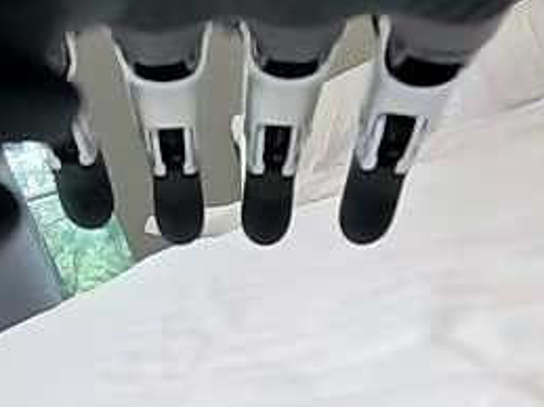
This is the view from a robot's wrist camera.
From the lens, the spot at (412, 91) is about 14.4 cm away.
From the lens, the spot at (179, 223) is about 18.5 cm away.
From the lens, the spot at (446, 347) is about 36.9 cm away.
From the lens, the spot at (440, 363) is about 34.8 cm away.
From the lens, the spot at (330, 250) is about 69.6 cm away.
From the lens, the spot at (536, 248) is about 48.4 cm away.
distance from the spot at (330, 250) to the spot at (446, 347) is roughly 33.1 cm
